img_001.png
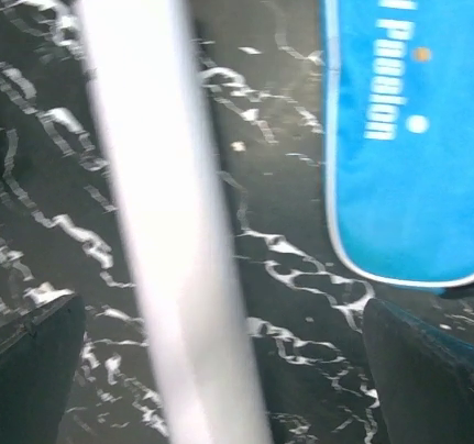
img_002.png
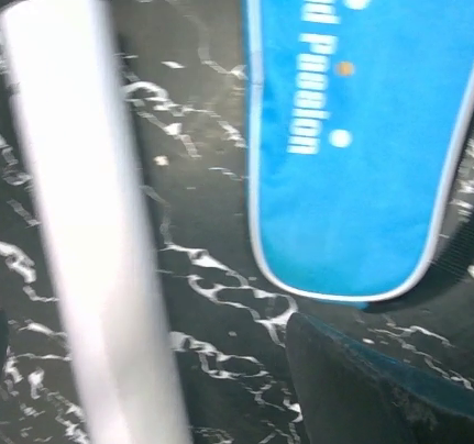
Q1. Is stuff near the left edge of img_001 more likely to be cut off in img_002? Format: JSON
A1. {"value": "yes"}

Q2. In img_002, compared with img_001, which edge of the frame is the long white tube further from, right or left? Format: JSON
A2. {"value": "right"}

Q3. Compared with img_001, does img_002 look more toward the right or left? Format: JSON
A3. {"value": "right"}

